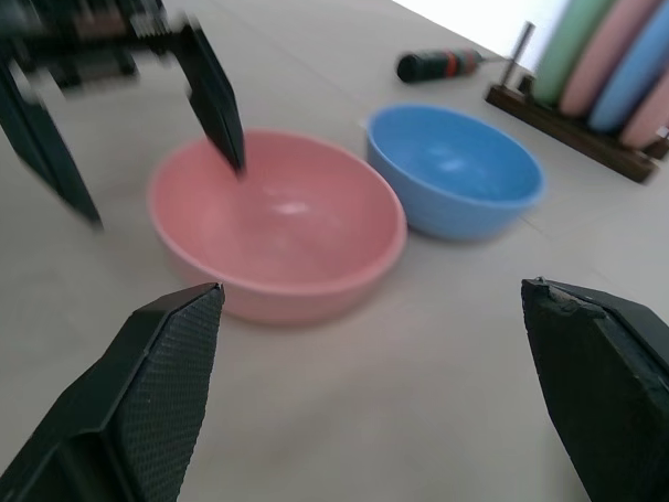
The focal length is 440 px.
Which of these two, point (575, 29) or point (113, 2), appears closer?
point (113, 2)

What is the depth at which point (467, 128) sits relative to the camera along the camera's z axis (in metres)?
0.386

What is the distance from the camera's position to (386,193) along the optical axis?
279mm

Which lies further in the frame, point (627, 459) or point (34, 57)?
point (34, 57)

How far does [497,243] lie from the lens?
1.125 ft

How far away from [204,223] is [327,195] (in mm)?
91

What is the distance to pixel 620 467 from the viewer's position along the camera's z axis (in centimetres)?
6.6

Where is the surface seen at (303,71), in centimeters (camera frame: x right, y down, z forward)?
(-3.7, -21.3, 51.2)

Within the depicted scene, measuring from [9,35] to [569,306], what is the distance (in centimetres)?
20.6

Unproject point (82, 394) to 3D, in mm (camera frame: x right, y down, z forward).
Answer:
(-36, 20, 61)

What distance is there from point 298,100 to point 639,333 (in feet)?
1.400

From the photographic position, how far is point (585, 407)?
0.074m

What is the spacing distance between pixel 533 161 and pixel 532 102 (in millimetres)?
219

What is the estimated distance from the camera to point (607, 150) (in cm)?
48.7

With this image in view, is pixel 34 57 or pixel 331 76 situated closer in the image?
pixel 34 57

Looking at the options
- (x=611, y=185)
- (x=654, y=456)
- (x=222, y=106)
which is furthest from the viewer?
(x=611, y=185)

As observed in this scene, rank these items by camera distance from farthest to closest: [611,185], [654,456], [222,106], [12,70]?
[611,185]
[222,106]
[12,70]
[654,456]

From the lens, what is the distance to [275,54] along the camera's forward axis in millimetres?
531

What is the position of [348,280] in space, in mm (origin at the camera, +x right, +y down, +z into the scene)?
(7, 15, 218)

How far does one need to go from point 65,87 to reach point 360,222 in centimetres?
17.9

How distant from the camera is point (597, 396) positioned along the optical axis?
71mm

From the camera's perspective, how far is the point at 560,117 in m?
0.513

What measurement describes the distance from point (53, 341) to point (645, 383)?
0.795ft
